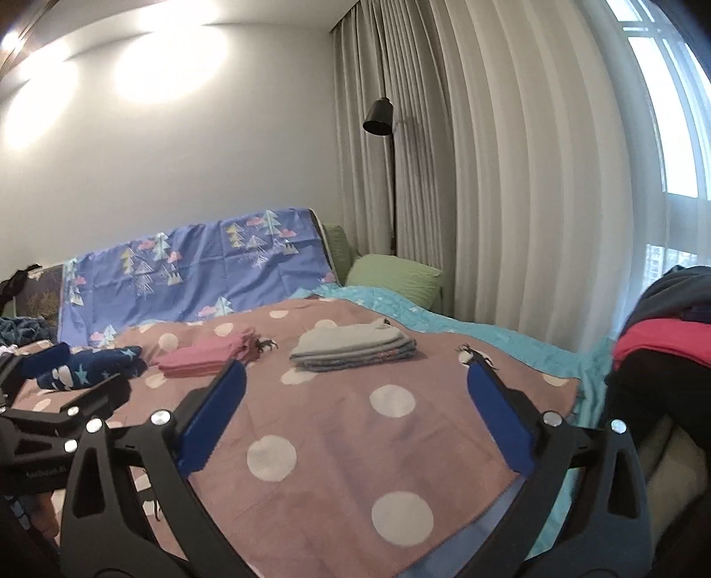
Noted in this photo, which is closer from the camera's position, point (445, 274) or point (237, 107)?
point (445, 274)

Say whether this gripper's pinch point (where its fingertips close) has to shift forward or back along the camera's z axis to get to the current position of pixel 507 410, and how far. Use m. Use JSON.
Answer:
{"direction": "back", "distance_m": 0.052}

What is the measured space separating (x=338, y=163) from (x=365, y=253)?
0.651 metres

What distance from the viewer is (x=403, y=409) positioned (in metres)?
0.367

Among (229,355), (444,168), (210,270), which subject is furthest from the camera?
(210,270)

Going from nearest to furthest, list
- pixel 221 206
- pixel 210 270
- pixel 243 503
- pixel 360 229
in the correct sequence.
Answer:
pixel 243 503, pixel 210 270, pixel 221 206, pixel 360 229

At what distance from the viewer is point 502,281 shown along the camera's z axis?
0.938m

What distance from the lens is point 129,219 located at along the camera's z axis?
1.093 m

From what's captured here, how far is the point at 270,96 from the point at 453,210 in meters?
1.361

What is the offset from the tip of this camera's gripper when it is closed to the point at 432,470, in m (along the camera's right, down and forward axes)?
(0.090, 0.191, 0.135)

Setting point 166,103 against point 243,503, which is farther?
point 166,103

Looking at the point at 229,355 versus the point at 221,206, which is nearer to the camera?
the point at 229,355

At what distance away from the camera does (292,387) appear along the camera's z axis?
0.422m

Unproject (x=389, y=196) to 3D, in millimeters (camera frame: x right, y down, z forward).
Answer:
(173, -450, 1378)

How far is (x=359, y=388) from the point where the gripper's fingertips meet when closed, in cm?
31.7

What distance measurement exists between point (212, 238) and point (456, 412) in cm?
128.7

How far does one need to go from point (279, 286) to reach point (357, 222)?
0.678 m

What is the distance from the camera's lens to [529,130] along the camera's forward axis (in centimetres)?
67.2

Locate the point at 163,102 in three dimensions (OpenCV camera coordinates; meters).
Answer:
(-1.162, -1.079, 1.054)

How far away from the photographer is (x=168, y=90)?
41.17 inches

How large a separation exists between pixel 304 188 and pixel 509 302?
1.342 m

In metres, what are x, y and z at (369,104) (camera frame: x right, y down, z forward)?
(0.073, -1.003, 1.305)

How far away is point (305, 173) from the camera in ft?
5.329

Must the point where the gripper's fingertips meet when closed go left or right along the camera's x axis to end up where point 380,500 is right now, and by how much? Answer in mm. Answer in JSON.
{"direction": "right", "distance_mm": 25}

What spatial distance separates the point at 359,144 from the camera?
4.852 feet

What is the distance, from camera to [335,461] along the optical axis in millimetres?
280

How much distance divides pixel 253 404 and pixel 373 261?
1.008m
